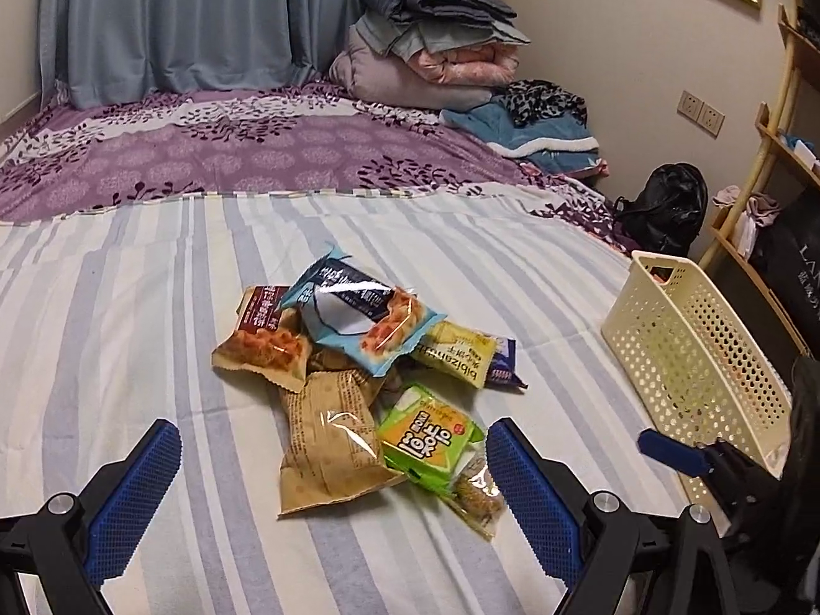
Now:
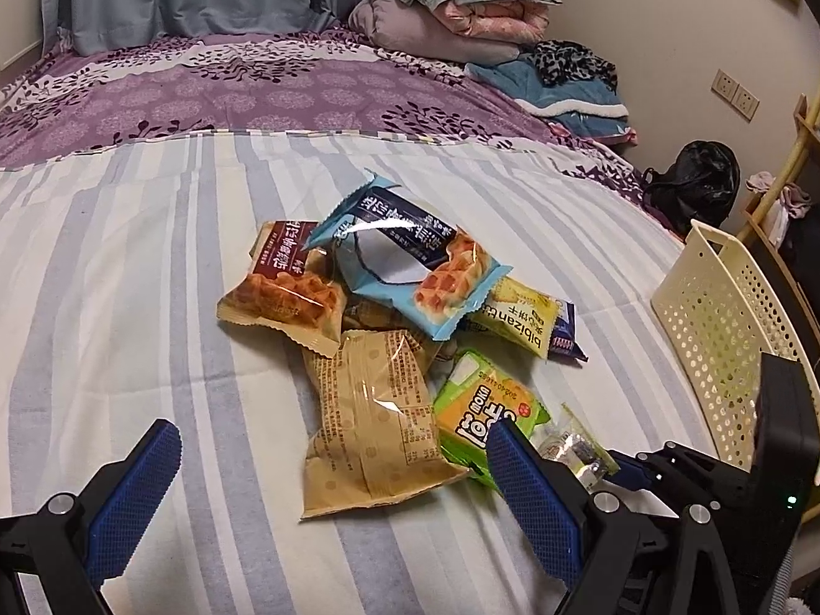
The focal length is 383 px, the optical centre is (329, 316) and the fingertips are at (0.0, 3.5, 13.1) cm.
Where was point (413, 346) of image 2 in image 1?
[359, 381]
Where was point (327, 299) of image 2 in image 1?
[295, 349]
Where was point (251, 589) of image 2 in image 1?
[240, 572]
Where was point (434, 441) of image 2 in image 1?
[375, 452]
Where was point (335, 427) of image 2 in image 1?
[300, 443]
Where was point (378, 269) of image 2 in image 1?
[334, 324]
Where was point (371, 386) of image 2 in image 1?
[326, 412]
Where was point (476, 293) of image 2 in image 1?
[411, 339]
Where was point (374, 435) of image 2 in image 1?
[329, 448]
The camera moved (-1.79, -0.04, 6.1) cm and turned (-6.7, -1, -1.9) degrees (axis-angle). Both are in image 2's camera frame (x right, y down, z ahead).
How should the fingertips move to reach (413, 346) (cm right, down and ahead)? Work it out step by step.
Match in image 1: (359, 381)
Lens distortion: small
With the camera's turn undone = (359, 381) rotated by (6.7, 1, 1.9) degrees = (364, 337)
Parallax in x = 364 - 413 = -49 px
Pixels from centre = 364 - 329 = 35 px
Depth = (focal length · move right - pixels from centre · move ahead) / parallax = (383 · (-1.79) - 35 · 6.1) / (-49) = (-685.57 - 213.5) / (-49) = -899.07 / (-49) = 18.3 cm
Right of the camera = (x - centre x) · depth / focal length = (413 - 329) · 18.3 / 383 = 4.0 cm
Down from the camera = (y - centre y) · depth / focal length = (346 - 316) · 18.3 / 383 = 1.4 cm
From the fingertips = (right, down, depth) - fingertips = (4.0, 1.4, 18.3) - (0.0, 3.5, 13.1) = (4.0, -2.1, 5.2) cm
Between the fingers? no
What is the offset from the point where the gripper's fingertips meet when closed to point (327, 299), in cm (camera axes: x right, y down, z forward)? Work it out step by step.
Match in image 1: (295, 349)
Lens distortion: small
With the camera's turn undone = (295, 349) rotated by (6.7, 1, 1.9) degrees = (301, 303)
Parallax in x = 301 - 327 = -26 px
Pixels from centre = 301 - 329 = -28 px
Depth = (focal length · move right - pixels from centre · move ahead) / parallax = (383 · (-1.79) - (-28) · 6.1) / (-26) = (-685.57 - (-170.8)) / (-26) = -514.77 / (-26) = 19.8 cm
Right of the camera = (x - centre x) · depth / focal length = (327 - 329) · 19.8 / 383 = -0.1 cm
Down from the camera = (y - centre y) · depth / focal length = (299 - 316) · 19.8 / 383 = -0.9 cm
From the fingertips = (right, down, depth) - fingertips = (-0.1, -0.9, 19.8) - (0.0, 3.5, 13.1) = (-0.1, -4.4, 6.7) cm
Between the fingers? no
